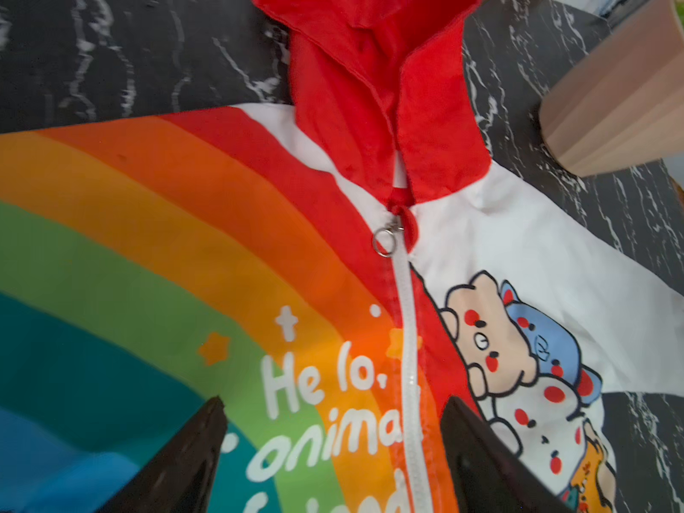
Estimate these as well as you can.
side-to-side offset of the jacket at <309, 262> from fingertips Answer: 1.8 cm left or so.
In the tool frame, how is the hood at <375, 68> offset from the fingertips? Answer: Go 3.2 cm right, 10.7 cm up and 21.7 cm forward.
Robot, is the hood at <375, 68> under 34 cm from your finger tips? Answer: Yep.
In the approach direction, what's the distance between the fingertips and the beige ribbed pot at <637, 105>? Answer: Roughly 21.2 cm ahead of the tips.
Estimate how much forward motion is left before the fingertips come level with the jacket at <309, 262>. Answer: 9.9 cm forward.
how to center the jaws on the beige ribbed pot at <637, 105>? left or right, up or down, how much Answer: Approximately 26.1 cm right and 8.1 cm up.
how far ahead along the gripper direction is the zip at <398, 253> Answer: I'd say 12.7 cm.
